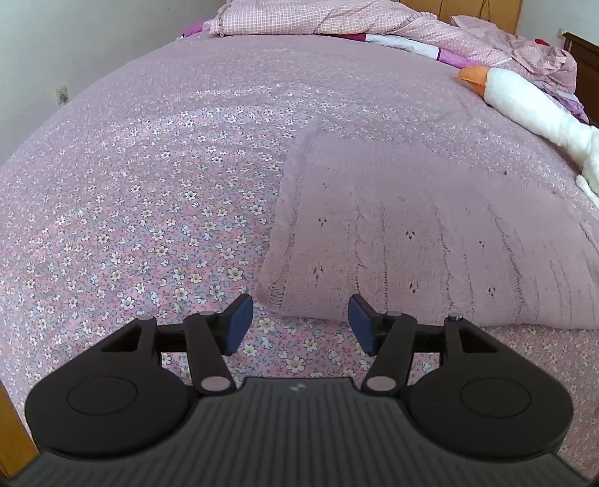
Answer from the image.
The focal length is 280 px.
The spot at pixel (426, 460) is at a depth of 3.5 cm.
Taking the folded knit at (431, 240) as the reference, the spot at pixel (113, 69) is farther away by 114.0 cm.
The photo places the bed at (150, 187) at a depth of 27.2 cm.
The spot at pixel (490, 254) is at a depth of 24.1 cm.
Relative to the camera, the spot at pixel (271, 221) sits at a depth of 25.1 cm.
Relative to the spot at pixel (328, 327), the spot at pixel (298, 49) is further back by 45.3 cm.
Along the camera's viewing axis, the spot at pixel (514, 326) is 19.1 cm out.
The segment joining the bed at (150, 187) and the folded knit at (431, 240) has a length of 29.5 cm.
